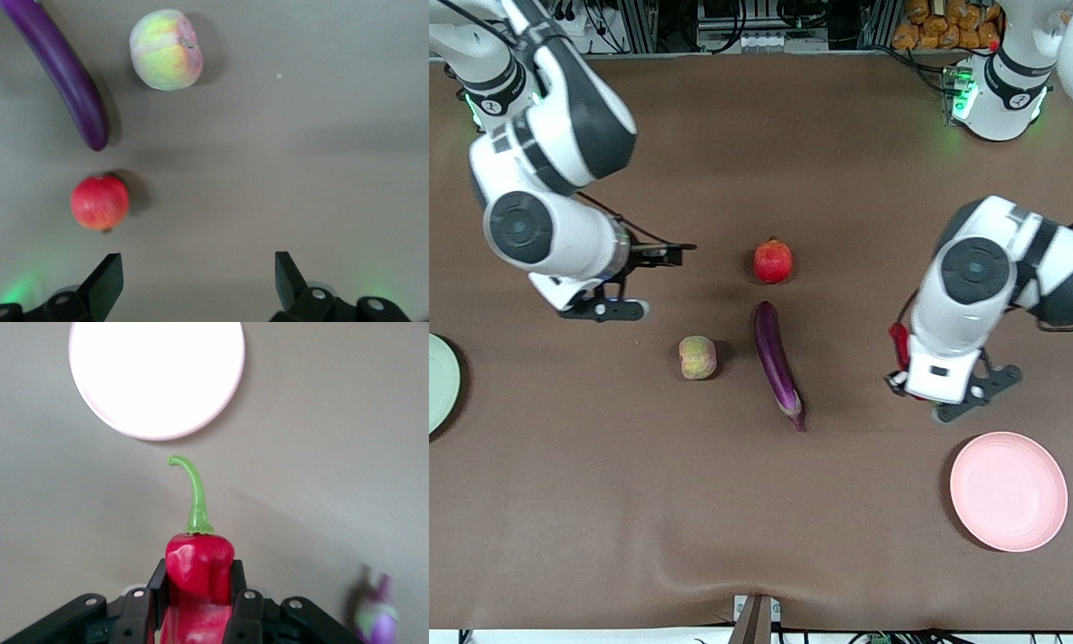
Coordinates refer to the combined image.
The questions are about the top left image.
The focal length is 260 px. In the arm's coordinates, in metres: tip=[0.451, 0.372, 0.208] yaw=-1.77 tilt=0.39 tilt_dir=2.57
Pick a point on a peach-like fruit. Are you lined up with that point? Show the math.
Peach-like fruit: pixel (166, 49)
Where the gripper would land: (228, 135)
Offset right in the picture ≈ -0.053 m
Offset up in the picture ≈ 0.112 m
Picture right, in the arm's axes = (cos(yaw), sin(yaw)) = (cos(-1.77), sin(-1.77)) = (-0.198, -0.980)
Picture up, in the arm's axes = (-sin(yaw), cos(yaw)) = (0.980, -0.198)
Move = offset right × picture right + offset up × picture up = -0.053 × (-0.198, -0.980) + 0.112 × (0.980, -0.198) = (0.120, 0.030) m
New position = tip + move = (0.451, 0.372) + (0.120, 0.030) = (0.571, 0.402) m
Distance to move = √(0.120² + 0.030²) = 0.124 m
Lined up (within 0.02 m)? 0.124 ≥ 0.02, so no
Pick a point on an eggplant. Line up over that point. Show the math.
Eggplant: pixel (63, 70)
Where the gripper would land: (228, 135)
Offset right in the picture ≈ -0.181 m
Offset up in the picture ≈ 0.088 m
Picture right, in the arm's axes = (cos(yaw), sin(yaw)) = (cos(-1.77), sin(-1.77)) = (-0.198, -0.980)
Picture up, in the arm's axes = (-sin(yaw), cos(yaw)) = (0.980, -0.198)
Move = offset right × picture right + offset up × picture up = -0.181 × (-0.198, -0.980) + 0.088 × (0.980, -0.198) = (0.122, 0.160) m
New position = tip + move = (0.451, 0.372) + (0.122, 0.160) = (0.573, 0.532) m
Distance to move = √(0.122² + 0.160²) = 0.201 m
Lined up already (within 0.02 m)? 0.201 ≥ 0.02, so no
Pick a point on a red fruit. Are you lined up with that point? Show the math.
Red fruit: pixel (100, 203)
Where the gripper would land: (228, 135)
Offset right in the picture ≈ -0.163 m
Offset up in the picture ≈ -0.076 m
Picture right, in the arm's axes = (cos(yaw), sin(yaw)) = (cos(-1.77), sin(-1.77)) = (-0.198, -0.980)
Picture up, in the arm's axes = (-sin(yaw), cos(yaw)) = (0.980, -0.198)
Move = offset right × picture right + offset up × picture up = -0.163 × (-0.198, -0.980) + (-0.076) × (0.980, -0.198) = (-0.042, 0.175) m
New position = tip + move = (0.451, 0.372) + (-0.042, 0.175) = (0.409, 0.547) m
Distance to move = √((-0.042)² + 0.175²) = 0.180 m
Lined up (within 0.02 m)? 0.180 ≥ 0.02, so no
